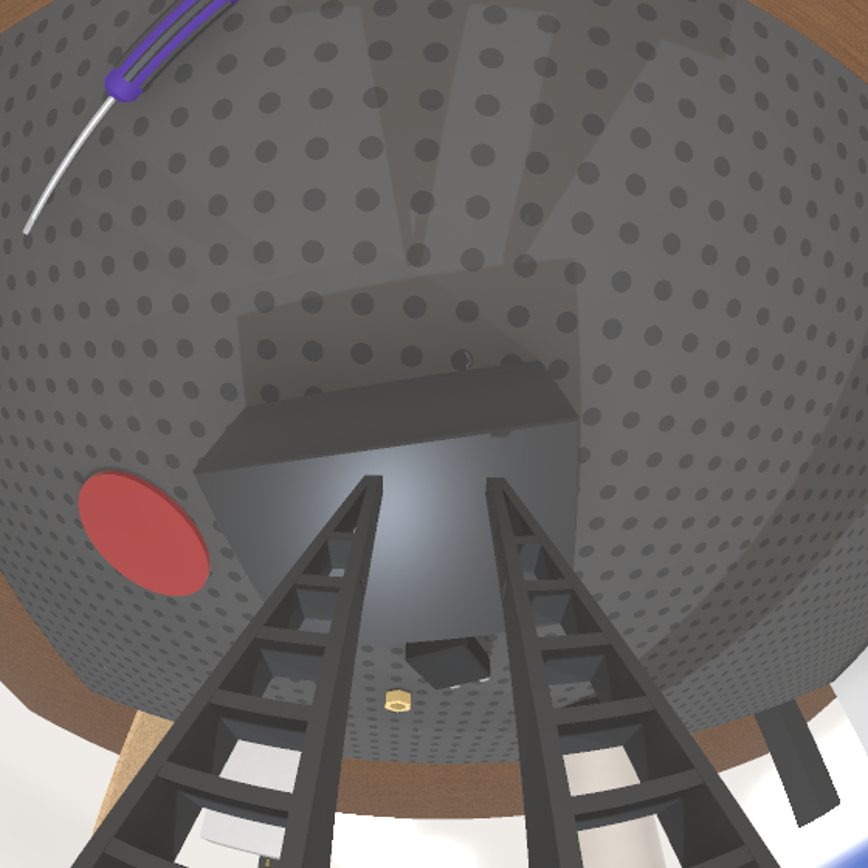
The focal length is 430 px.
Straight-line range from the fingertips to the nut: 25.6 centimetres.
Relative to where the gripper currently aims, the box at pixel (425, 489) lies 0.3 centimetres to the left and 1.1 centimetres down.
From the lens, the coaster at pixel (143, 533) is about 21.5 centimetres away.
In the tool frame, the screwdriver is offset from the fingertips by 11.0 centimetres to the left, 14.7 centimetres up and 4.9 centimetres forward.
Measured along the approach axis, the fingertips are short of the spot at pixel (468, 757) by 7.5 centimetres.
